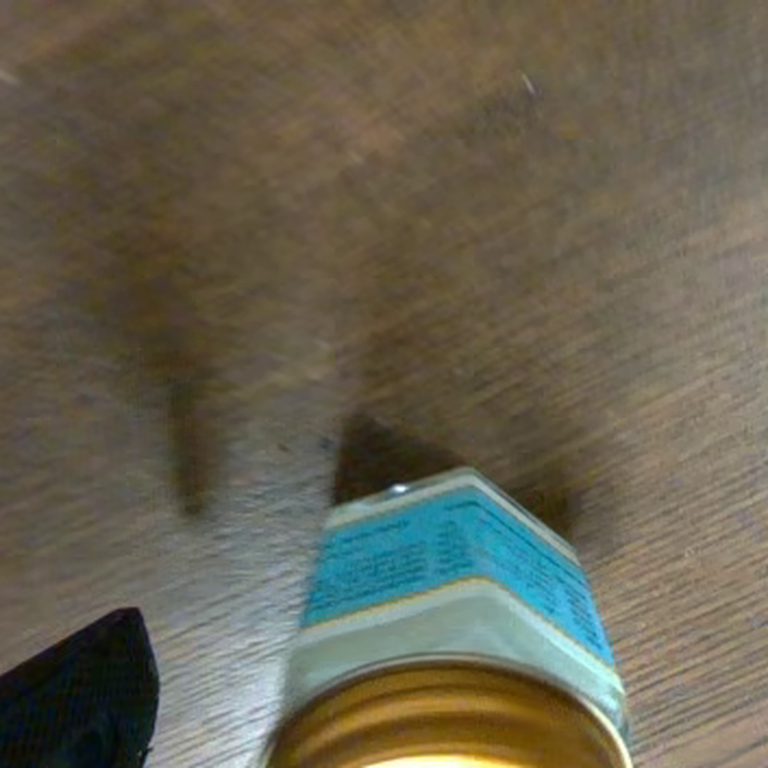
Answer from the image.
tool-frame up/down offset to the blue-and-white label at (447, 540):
1.3 cm up.
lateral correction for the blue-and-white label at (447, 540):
0.3 cm to the left.
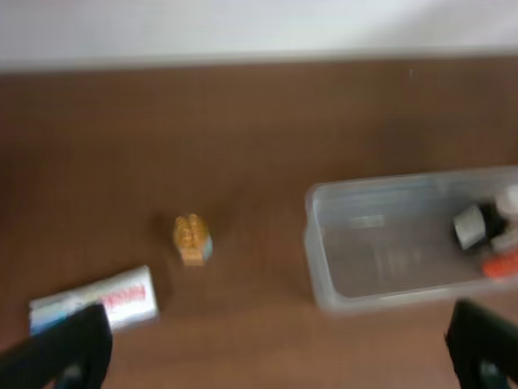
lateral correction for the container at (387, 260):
13.7 cm to the right.
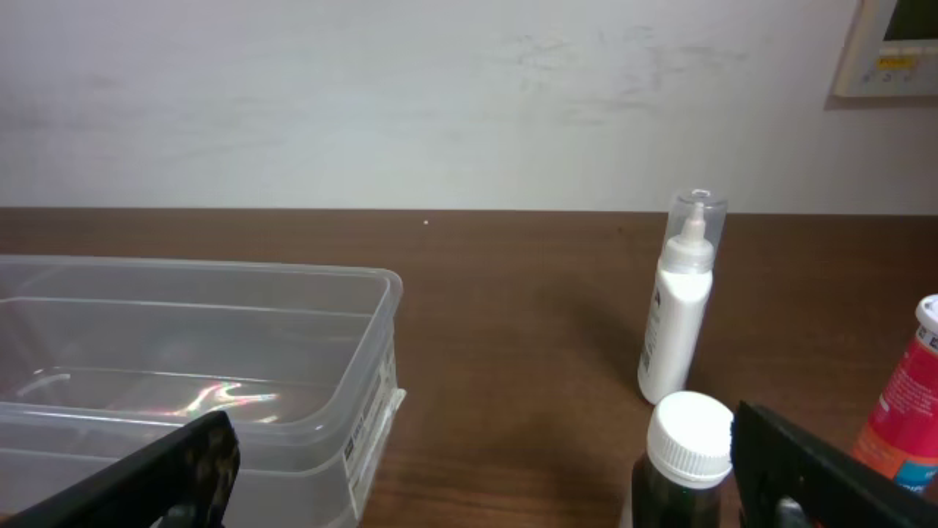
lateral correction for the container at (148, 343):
23.7 cm to the left.
